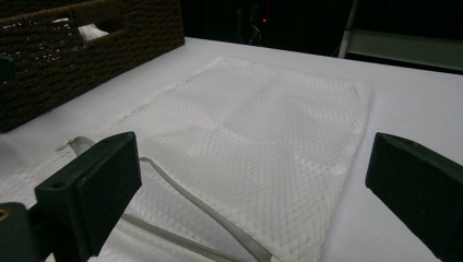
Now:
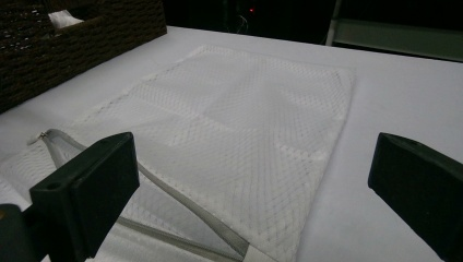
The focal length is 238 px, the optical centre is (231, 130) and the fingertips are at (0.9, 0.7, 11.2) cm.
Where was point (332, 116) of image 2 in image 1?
[350, 130]
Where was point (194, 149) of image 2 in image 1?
[215, 159]
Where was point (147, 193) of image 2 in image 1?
[171, 202]
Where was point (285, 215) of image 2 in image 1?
[306, 228]
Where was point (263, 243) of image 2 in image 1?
[285, 256]
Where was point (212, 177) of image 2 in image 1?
[234, 188]
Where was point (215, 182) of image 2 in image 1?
[237, 193]
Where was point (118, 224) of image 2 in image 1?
[145, 230]
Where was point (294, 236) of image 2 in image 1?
[315, 249]
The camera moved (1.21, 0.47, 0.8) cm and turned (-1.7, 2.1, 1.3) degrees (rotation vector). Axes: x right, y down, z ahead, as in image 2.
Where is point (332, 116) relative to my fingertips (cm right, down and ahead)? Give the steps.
In image 1: (350, 130)
Lens distortion: small
Corrected for the turn = (350, 130) rotated by (1.7, -2.1, -1.3) degrees = (339, 120)
Shift in x = 339 - 332 = 7 px, too small to triangulate
Depth: about 26.9 cm
Right of the camera = (x - centre x) * depth / focal length = (332 - 231) * 26.9 / 238 = 11.4 cm
Down from the camera = (y - centre y) * depth / focal length = (116 - 130) * 26.9 / 238 = -1.6 cm
From the fingertips = (right, down, depth) - fingertips = (11.4, -1.6, 26.9) - (0.9, 0.7, 11.2) = (10.5, -2.3, 15.7) cm
If I closed now, would that point be between the fingertips? no
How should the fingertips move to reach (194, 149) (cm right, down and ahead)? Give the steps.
In image 1: (215, 159)
Lens distortion: small
Corrected for the turn = (215, 159) rotated by (1.7, -2.1, -1.3) degrees = (207, 152)
Shift in x = 207 - 194 = 13 px
Pixels from centre = 207 - 231 = -24 px
Depth = (focal length * move right - pixels from centre * move ahead) / shift = (238 * 1.21 - (-24) * 0.8) / 13 = (287.98 - (-19.2)) / 13 = 307.18 / 13 = 23.6 cm
Right of the camera = (x - centre x) * depth / focal length = (194 - 231) * 23.6 / 238 = -3.7 cm
Down from the camera = (y - centre y) * depth / focal length = (149 - 130) * 23.6 / 238 = 1.9 cm
From the fingertips = (right, down, depth) - fingertips = (-3.7, 1.9, 23.6) - (0.9, 0.7, 11.2) = (-4.6, 1.2, 12.4) cm
If I closed now, would that point be between the fingertips? no
